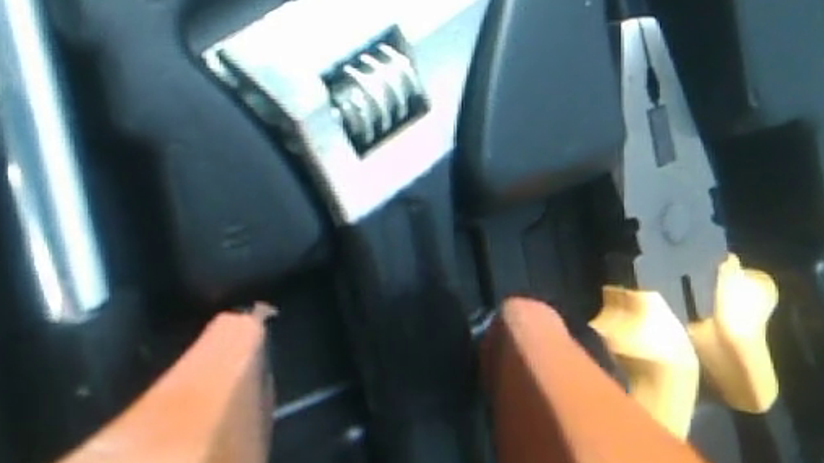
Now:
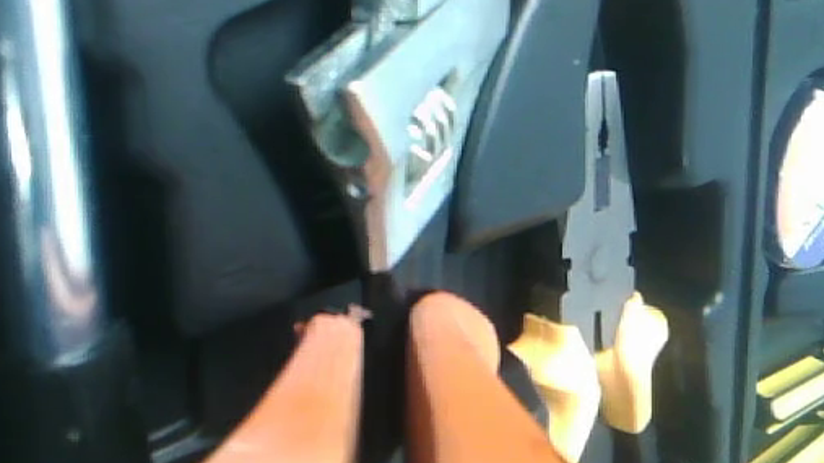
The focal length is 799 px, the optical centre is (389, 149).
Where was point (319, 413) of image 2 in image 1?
moved
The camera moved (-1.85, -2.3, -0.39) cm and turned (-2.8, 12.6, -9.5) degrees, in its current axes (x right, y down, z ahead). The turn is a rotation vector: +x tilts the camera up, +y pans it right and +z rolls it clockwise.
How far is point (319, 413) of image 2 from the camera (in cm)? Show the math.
Match in image 1: it moved, so can't triangulate
Depth by eye ≈ 8.5 cm
